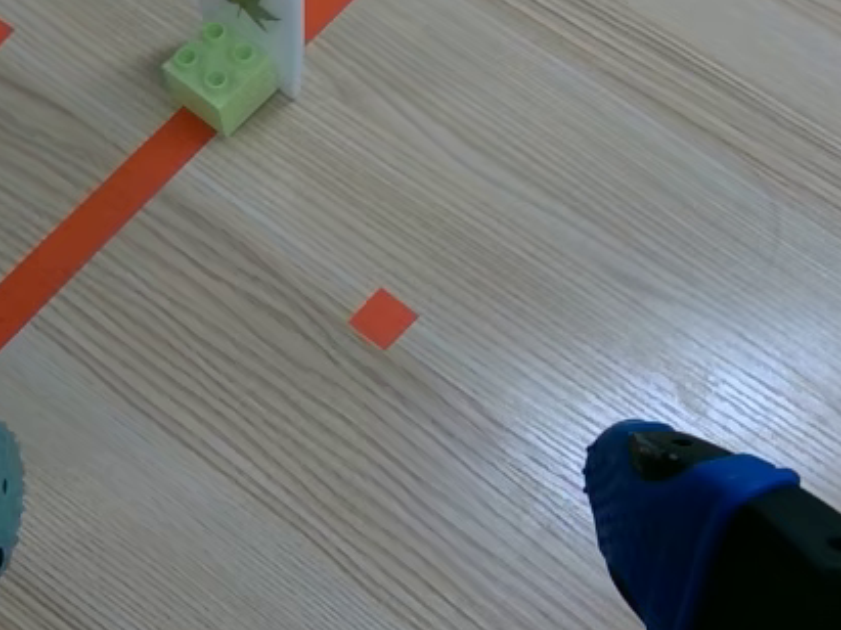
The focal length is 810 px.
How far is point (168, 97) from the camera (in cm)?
34.4
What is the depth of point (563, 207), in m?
0.336
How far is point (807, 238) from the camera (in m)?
0.338
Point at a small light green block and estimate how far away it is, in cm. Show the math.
Position in the image: (217, 74)
Edge pixels: (186, 42), (255, 112)
Apparent size = sqrt((255 - 186)^2 + (112 - 42)^2) = 98 px
Actual size ≈ 3.8 cm
Depth = focal length * actual size / apparent size = 810 * 3.8 / 98 = 31.4 cm
